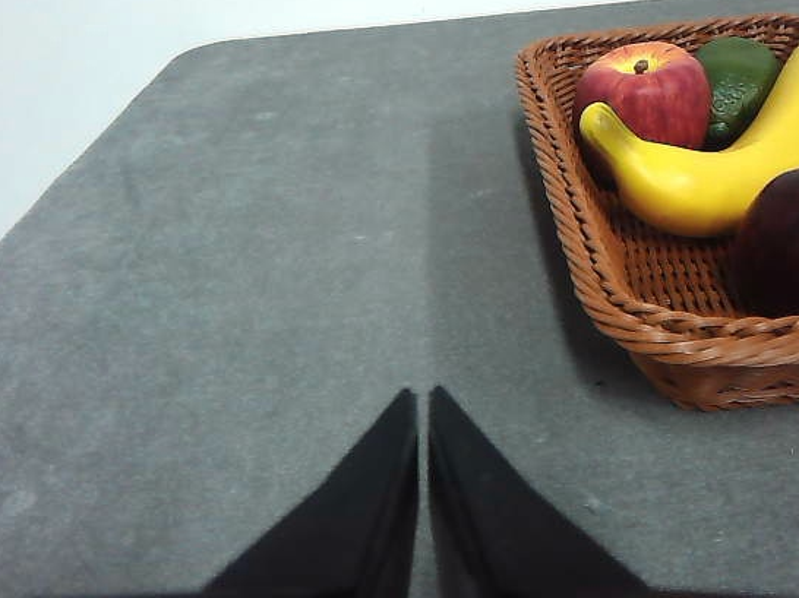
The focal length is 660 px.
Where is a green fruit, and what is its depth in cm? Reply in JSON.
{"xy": [742, 67], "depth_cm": 36.5}
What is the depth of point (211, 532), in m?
0.232
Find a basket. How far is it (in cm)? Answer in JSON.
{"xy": [651, 287], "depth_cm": 29.9}
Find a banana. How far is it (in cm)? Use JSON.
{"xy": [687, 192], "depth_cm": 29.1}
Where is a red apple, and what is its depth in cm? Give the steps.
Location: (654, 85)
Endpoints: (580, 80), (710, 100)
Size in pixels = √((710 − 580)² + (100 − 80)²) = 132 px
Physical size ≈ 6.5 cm
Distance = focal length × physical size / size in pixels = 660 × 6.5 / 132 = 32.5 cm
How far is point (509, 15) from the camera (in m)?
0.688
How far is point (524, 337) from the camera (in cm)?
29.6
